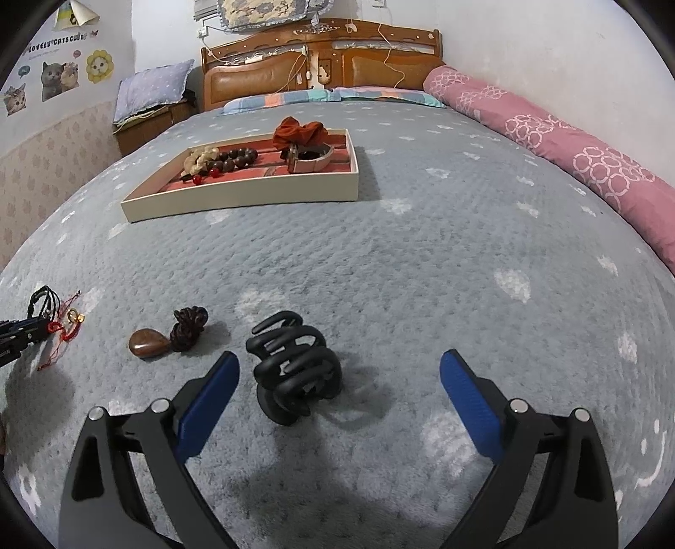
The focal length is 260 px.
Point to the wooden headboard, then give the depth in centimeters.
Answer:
[320,63], 133.9 centimeters

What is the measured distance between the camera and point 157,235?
250mm

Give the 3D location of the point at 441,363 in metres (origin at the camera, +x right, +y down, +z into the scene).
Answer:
(0.048, 0.040, 0.109)

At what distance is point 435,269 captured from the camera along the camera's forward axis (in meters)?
0.197

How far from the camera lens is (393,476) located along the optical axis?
0.304ft

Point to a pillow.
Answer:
(147, 97)

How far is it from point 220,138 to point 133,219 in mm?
490

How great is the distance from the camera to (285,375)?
98mm

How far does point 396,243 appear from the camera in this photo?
0.222m

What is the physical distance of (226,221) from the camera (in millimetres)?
259

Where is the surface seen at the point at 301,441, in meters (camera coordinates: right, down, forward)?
(-0.018, 0.081, 0.109)

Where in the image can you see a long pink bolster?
(569, 152)

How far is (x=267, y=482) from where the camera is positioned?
0.091 metres

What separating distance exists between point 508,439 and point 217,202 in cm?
32.4

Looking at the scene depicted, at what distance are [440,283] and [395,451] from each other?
0.125m

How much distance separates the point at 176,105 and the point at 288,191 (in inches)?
71.76

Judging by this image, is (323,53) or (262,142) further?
(323,53)

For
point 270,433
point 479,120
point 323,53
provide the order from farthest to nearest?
point 323,53 → point 479,120 → point 270,433

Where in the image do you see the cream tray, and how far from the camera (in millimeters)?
(240, 197), 272 millimeters

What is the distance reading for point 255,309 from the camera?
173 mm

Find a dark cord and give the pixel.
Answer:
[188, 329]

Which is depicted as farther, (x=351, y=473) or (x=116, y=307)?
(x=116, y=307)
